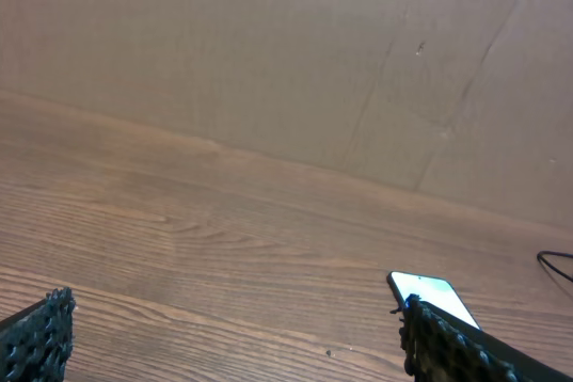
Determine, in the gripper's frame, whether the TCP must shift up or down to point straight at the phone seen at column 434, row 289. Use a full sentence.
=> In the gripper frame, pointing straight at the phone seen at column 434, row 289 requires the gripper to move down.
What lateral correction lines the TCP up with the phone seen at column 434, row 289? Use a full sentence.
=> I need to move sideways to line up with the phone seen at column 434, row 289, and the move is 21.9 cm right.
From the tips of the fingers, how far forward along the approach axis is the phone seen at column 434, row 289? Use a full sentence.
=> In the pointing direction, the distance still to close between the jaws and the phone seen at column 434, row 289 is 23.2 cm.
